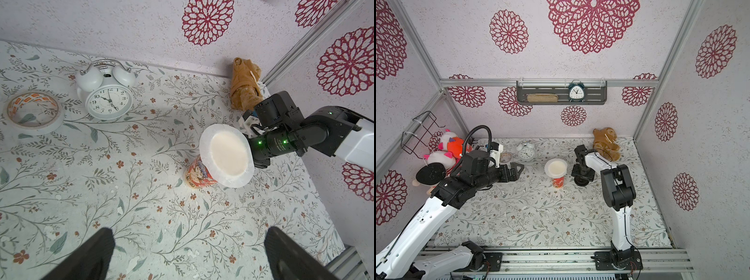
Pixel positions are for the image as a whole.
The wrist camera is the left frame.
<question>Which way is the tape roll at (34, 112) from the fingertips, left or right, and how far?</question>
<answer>34.3 centimeters to the left</answer>
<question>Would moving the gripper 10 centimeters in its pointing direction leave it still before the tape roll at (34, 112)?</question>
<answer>yes</answer>
